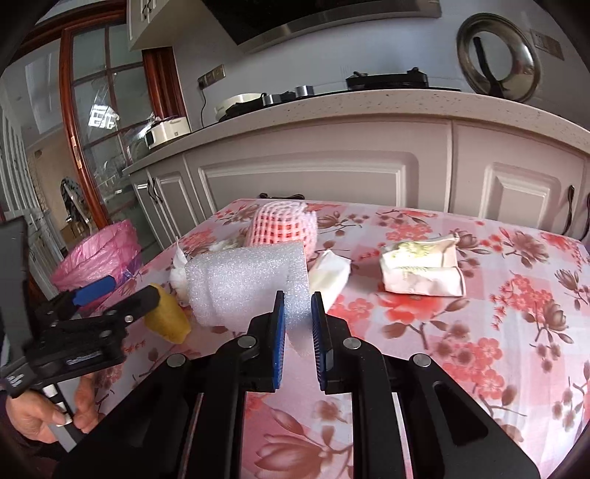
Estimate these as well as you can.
- Which is the closer of the two, the spot at pixel (136, 142) or the spot at pixel (345, 306)?
- The spot at pixel (345, 306) is closest.
- How far from the camera would you say the spot at pixel (243, 188) is?
- It's about 23.0 inches away.
- How long would a straight line from the spot at pixel (345, 306) to the spot at pixel (440, 185) be?
- Approximately 10.8 inches.
- Which is the far one, the spot at pixel (222, 307) or the spot at pixel (351, 64)?
- The spot at pixel (351, 64) sits farther back.
- Going by depth from the camera, is the spot at pixel (440, 185) the nearer one relative to the spot at pixel (338, 423)?
- No.
